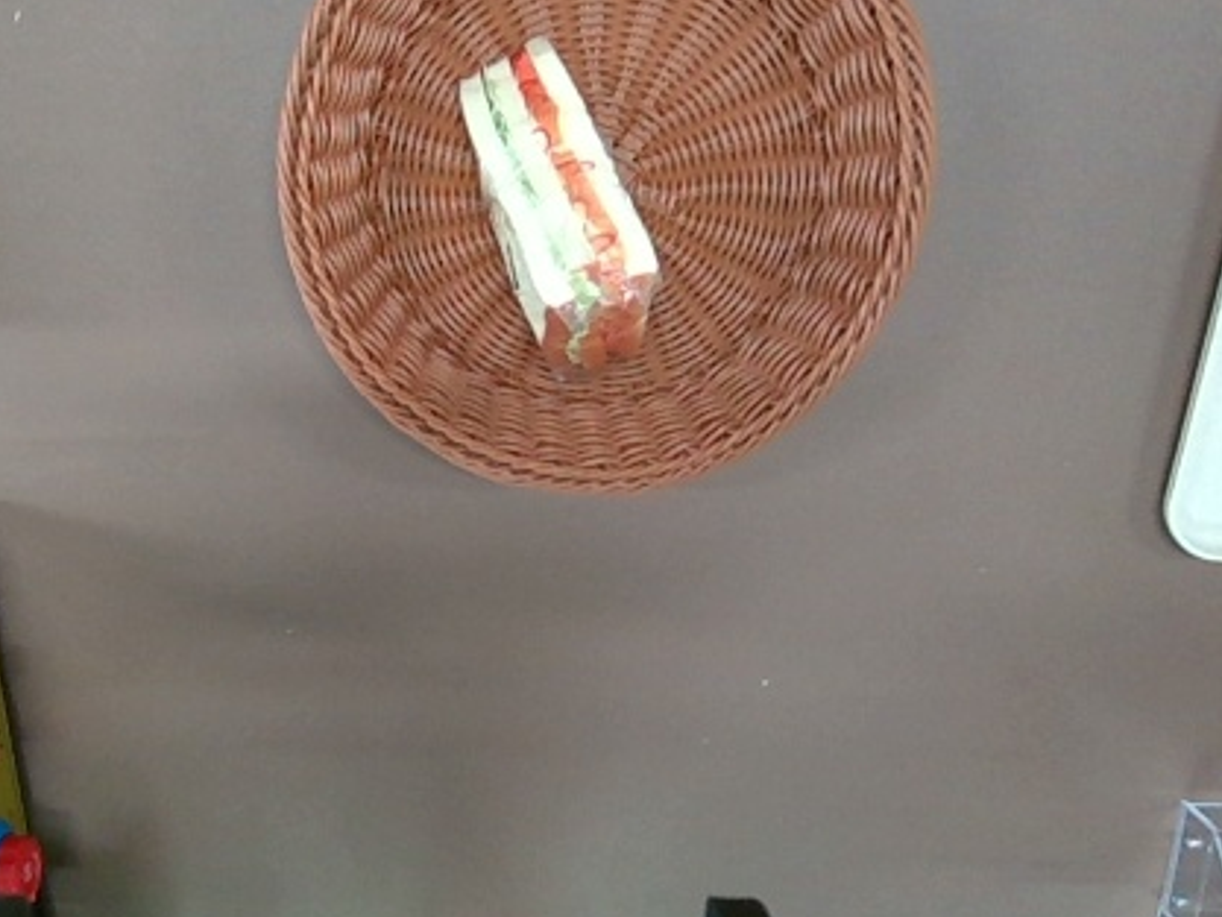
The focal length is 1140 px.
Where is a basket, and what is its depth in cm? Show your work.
Pixel: (725, 10)
Edge pixels: (279, 162), (930, 162)
Span in pixels = 930 - 279 = 651 px
Physical span ≈ 29.0 cm
Depth = focal length × physical span / span in pixels = 1140 × 29.0 / 651 = 50.8 cm
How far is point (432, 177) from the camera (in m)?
0.553
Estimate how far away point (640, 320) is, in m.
0.513
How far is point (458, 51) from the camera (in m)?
0.533
